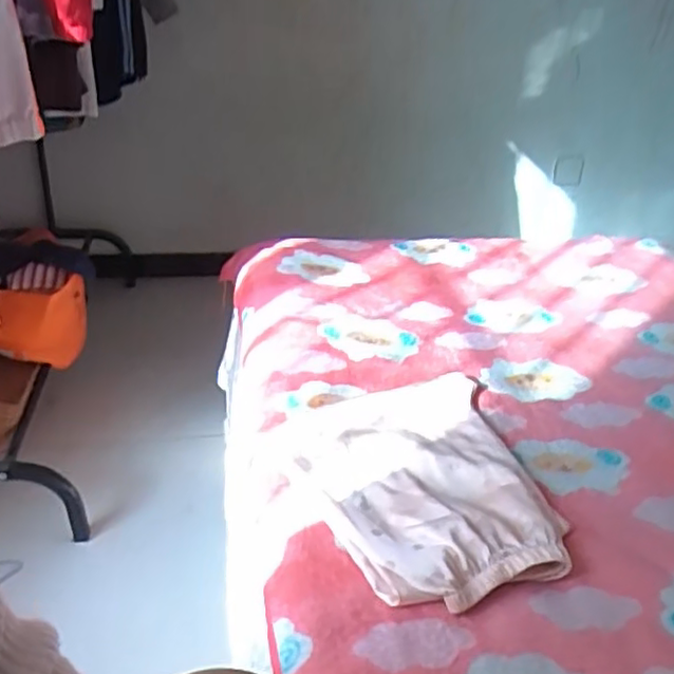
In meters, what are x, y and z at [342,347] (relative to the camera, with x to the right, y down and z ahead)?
(0.009, 0.015, 1.043)

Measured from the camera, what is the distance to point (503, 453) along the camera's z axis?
33.87 inches

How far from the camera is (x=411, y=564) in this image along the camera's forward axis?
693 millimetres

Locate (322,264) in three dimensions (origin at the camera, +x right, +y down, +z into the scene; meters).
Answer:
(-0.025, -0.127, 1.234)

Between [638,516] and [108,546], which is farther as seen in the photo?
[108,546]

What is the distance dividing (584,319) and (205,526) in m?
0.79

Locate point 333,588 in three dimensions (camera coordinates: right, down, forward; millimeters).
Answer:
(-4, 243, 679)

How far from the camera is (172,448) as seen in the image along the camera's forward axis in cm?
141.7

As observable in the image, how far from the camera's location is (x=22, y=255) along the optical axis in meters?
1.39

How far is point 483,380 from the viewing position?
40.12 inches

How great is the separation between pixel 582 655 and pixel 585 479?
25.2 centimetres

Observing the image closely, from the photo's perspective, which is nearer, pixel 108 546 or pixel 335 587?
pixel 335 587

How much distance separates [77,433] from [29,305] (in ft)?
1.05

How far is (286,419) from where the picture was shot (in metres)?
0.89

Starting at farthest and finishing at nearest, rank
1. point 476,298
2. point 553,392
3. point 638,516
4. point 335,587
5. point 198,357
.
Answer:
point 198,357 > point 476,298 > point 553,392 > point 638,516 > point 335,587

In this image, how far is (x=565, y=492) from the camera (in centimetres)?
84.5

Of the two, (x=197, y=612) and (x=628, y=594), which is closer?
(x=628, y=594)

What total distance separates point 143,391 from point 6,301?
0.44 m

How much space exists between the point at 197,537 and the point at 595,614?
835mm

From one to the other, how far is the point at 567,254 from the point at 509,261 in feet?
0.40

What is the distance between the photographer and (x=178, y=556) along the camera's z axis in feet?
4.39

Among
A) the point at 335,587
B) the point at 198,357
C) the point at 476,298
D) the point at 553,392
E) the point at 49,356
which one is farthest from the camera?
the point at 198,357

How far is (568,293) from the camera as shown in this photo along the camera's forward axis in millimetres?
1255
